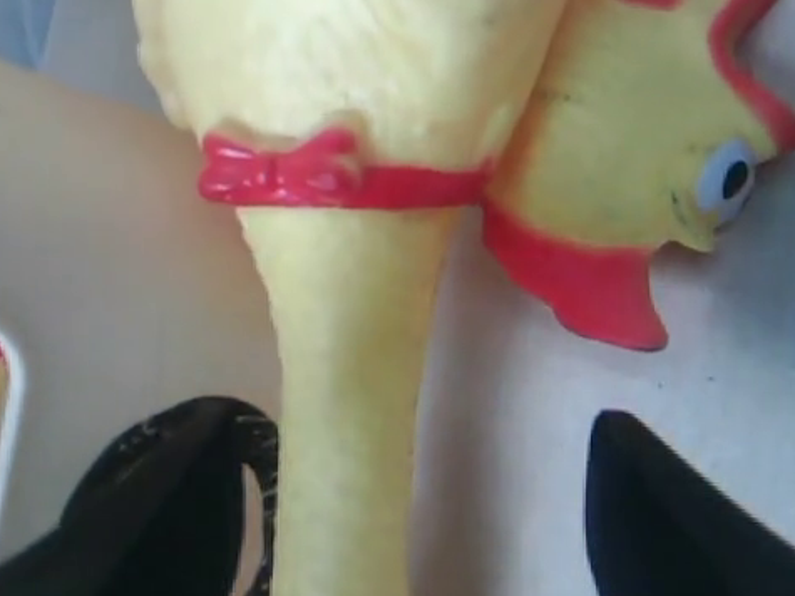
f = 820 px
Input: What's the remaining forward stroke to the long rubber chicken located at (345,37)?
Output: roughly 2.6 cm
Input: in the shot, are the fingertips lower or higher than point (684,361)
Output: lower
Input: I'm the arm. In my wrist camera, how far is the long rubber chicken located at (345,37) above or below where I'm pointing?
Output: 5.8 cm up
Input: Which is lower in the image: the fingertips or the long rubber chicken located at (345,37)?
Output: the fingertips
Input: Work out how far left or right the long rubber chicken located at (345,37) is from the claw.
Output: 1.1 cm left
